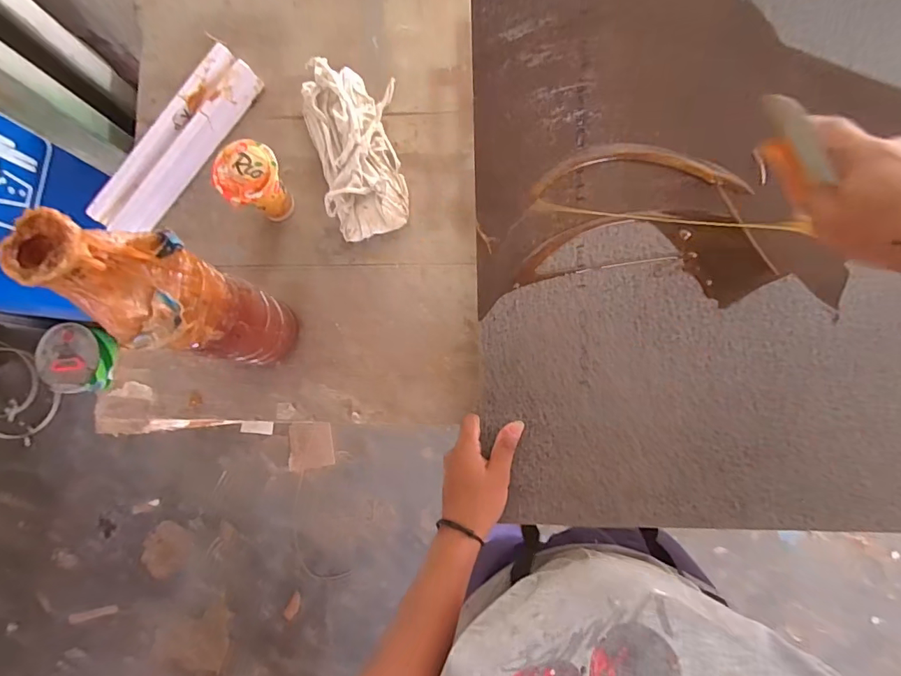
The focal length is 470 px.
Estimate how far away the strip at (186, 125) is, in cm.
60.6
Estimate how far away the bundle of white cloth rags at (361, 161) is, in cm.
57.1
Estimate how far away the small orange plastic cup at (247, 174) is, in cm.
55.9
